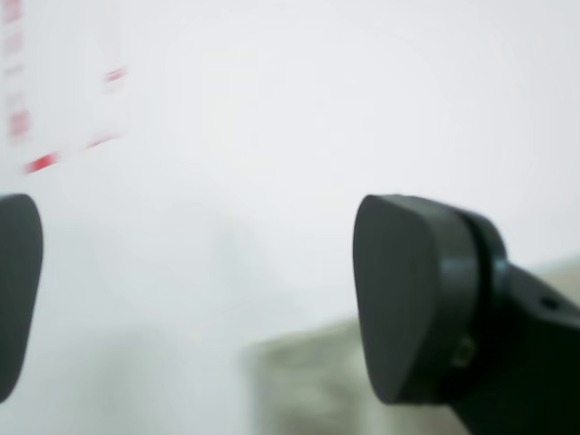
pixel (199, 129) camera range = 25.2 cm
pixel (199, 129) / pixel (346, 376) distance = 14.1 cm
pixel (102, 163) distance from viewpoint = 26.8 cm
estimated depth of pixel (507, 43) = 21.5 cm
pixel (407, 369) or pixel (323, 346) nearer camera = pixel (407, 369)
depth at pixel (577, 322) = 7.0 cm
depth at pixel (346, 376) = 19.0 cm
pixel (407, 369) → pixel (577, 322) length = 2.5 cm
